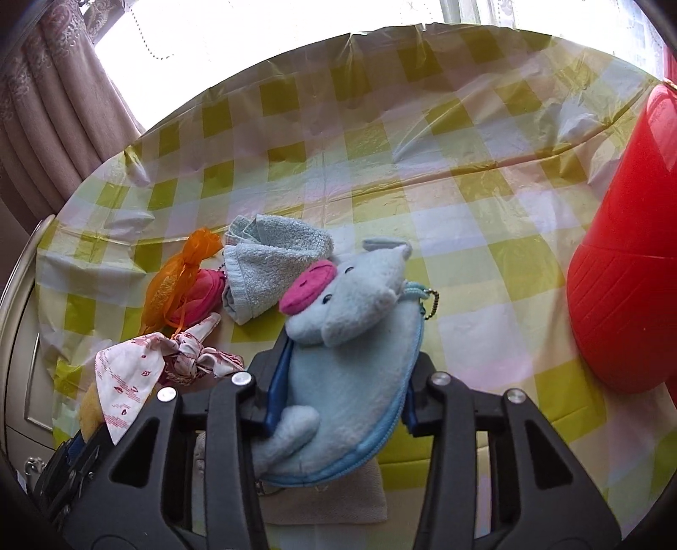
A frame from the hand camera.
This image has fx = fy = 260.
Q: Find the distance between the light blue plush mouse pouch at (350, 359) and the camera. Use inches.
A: 3.4in.
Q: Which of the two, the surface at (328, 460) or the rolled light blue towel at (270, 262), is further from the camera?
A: The rolled light blue towel at (270, 262) is the farther one.
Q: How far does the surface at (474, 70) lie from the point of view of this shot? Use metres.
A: Its depth is about 0.256m.
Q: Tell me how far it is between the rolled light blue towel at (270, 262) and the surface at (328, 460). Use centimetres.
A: I get 15.2cm.
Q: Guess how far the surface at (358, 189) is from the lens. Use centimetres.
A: Its depth is about 27.8cm.
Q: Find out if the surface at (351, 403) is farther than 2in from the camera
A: Yes
